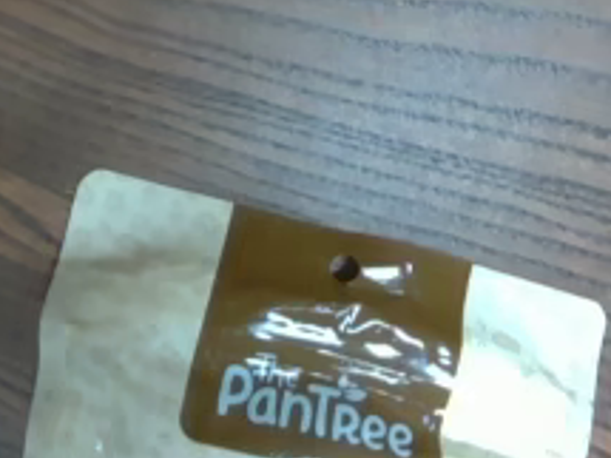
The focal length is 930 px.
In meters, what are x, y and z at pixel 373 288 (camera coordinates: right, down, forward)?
(0.017, 0.016, 0.258)

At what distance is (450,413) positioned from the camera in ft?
0.841

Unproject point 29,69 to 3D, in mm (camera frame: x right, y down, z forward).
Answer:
(-78, -45, 251)

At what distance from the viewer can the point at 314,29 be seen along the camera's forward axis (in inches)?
10.33

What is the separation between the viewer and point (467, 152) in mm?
273

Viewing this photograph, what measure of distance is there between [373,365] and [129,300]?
0.068 metres

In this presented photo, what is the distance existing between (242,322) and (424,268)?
53 mm

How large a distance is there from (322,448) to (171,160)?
8.8cm

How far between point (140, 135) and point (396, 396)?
10.0 centimetres

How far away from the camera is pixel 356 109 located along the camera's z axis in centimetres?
26.7

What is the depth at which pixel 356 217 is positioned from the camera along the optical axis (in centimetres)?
27.0

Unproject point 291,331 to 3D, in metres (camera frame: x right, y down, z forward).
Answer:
(-0.005, 0.027, 0.250)

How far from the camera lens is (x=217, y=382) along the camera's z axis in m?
0.246

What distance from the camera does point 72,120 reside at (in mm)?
254

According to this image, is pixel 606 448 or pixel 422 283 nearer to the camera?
pixel 422 283

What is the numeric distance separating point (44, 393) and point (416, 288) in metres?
0.109

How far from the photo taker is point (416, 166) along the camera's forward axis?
27.1 centimetres

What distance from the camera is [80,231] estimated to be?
257 mm

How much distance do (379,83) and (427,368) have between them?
0.262 ft
